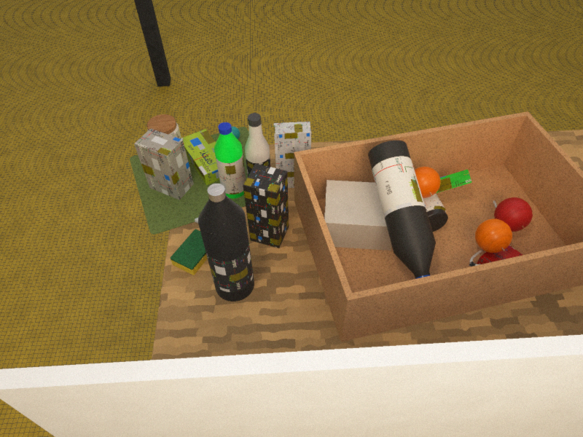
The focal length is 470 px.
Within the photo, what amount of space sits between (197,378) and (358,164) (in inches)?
31.29

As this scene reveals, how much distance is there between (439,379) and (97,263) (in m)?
1.614

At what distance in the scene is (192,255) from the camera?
1070 millimetres

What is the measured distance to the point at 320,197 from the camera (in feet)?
3.952

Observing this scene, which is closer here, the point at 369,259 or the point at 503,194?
the point at 369,259

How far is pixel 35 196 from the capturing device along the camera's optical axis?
205.0cm

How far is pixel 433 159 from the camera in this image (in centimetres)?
119.6

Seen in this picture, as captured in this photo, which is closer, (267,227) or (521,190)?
(267,227)

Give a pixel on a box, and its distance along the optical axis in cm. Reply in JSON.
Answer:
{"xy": [267, 205], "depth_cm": 100.4}

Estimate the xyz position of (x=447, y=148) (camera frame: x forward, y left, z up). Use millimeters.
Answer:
(1178, -392, 175)

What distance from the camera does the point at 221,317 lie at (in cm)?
100.0

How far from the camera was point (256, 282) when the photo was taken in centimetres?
105.4

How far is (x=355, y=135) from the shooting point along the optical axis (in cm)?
228.1

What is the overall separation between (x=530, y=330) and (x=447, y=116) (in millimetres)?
1611

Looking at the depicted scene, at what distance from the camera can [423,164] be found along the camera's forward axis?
3.943 ft

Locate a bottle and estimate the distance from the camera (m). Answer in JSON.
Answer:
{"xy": [227, 245], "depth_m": 0.866}

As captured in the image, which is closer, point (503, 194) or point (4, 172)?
point (503, 194)

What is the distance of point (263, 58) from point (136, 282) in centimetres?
157.8

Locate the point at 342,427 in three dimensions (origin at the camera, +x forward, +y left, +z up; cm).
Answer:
(60.1, -6.5, -26.9)
